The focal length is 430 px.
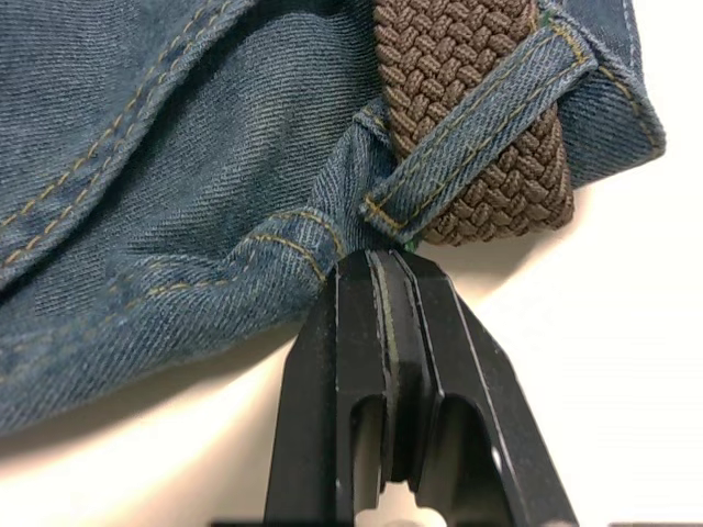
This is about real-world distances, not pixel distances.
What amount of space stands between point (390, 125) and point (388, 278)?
37 mm

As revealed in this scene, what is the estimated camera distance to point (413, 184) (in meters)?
0.09

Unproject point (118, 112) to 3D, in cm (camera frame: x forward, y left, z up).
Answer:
(9.8, 5.3, 3.4)

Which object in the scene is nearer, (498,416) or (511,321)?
(498,416)

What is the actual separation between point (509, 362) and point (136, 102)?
95mm

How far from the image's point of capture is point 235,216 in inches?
3.77

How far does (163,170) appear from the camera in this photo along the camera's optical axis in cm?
9.8

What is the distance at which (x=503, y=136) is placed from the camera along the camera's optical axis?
85mm

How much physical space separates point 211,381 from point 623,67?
10.7cm

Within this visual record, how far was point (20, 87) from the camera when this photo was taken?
0.10 m

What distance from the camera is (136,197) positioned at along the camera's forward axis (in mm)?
96

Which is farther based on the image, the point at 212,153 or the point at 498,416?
the point at 212,153

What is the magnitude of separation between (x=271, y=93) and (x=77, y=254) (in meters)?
0.05

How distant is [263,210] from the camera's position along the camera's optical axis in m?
0.10

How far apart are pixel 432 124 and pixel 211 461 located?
85 mm

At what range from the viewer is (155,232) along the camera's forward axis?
0.09 metres

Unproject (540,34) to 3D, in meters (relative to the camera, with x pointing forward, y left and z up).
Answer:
(0.085, -0.037, 0.045)

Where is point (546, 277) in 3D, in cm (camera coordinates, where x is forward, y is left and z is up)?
(10.6, -4.8, -0.4)

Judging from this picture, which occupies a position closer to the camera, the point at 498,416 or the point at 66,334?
the point at 498,416

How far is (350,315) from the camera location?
0.220 feet
